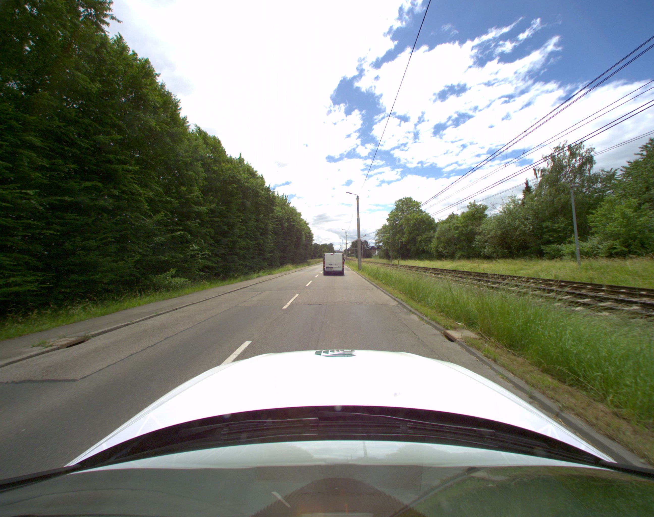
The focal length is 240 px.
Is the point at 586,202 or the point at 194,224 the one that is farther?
the point at 586,202

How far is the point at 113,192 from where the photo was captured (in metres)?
9.51

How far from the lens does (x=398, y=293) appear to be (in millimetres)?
9961

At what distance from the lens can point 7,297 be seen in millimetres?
7549

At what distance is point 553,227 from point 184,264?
3670 centimetres

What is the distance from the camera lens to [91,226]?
33.7ft

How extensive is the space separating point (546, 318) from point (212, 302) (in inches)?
375

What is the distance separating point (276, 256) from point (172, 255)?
1007 inches

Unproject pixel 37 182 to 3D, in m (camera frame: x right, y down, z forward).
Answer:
(-10.21, -2.56, 8.50)

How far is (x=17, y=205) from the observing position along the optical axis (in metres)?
8.27

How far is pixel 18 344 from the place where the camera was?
16.0 ft

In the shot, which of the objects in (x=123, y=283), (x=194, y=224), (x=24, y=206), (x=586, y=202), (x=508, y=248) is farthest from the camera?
(x=508, y=248)

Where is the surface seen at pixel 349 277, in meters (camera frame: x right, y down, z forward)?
(1.44, 1.58, 19.58)

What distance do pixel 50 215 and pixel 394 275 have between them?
14022 millimetres

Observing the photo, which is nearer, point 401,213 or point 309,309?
point 309,309

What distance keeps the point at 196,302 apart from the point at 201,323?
369 cm

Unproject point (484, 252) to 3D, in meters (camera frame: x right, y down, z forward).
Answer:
(22.44, -0.69, 35.86)

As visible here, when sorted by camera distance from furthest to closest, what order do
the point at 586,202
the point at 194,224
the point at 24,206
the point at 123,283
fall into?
the point at 586,202 → the point at 194,224 → the point at 123,283 → the point at 24,206

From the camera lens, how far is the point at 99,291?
10.6 meters

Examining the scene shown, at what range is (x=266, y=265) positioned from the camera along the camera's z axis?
35.4 meters

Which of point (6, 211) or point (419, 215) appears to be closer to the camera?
point (6, 211)

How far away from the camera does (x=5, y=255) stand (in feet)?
23.8

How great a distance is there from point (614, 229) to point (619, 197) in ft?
27.7
